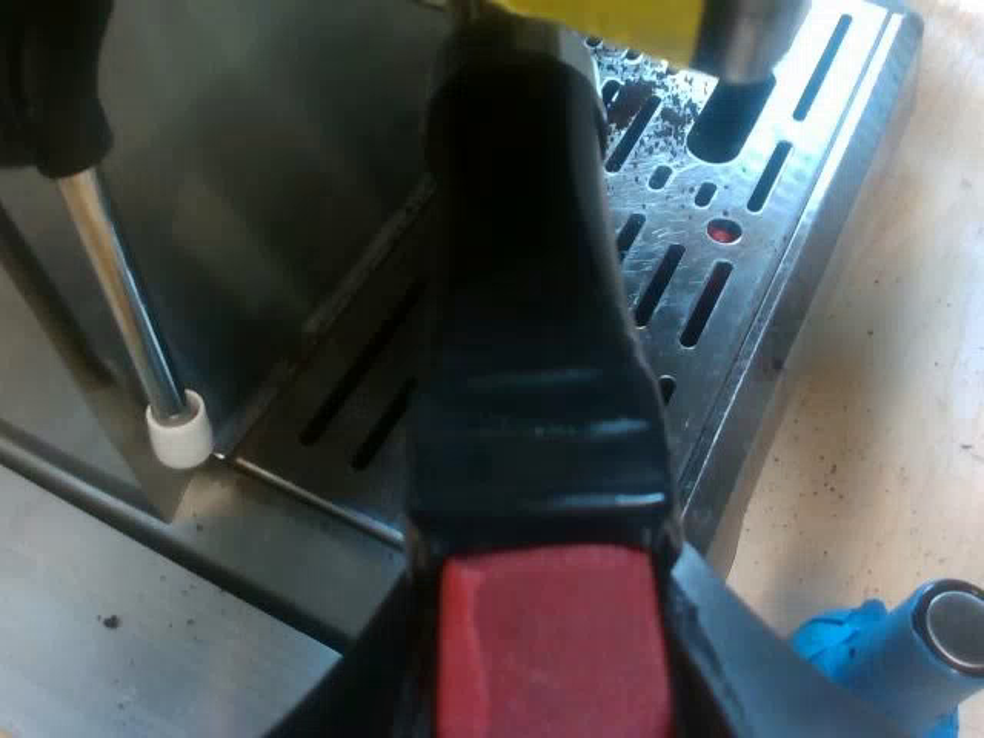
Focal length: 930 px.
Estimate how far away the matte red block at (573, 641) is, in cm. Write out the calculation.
True size ≈ 2.1 cm
Opposite edges: (437, 641), (664, 641)
Apparent size = 664 − 437 = 227 px
Distance = focal length × true size / apparent size = 930 × 2.1 / 227 = 8.6 cm
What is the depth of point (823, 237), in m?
0.300
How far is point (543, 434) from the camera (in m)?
0.094
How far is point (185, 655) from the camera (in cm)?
22.4
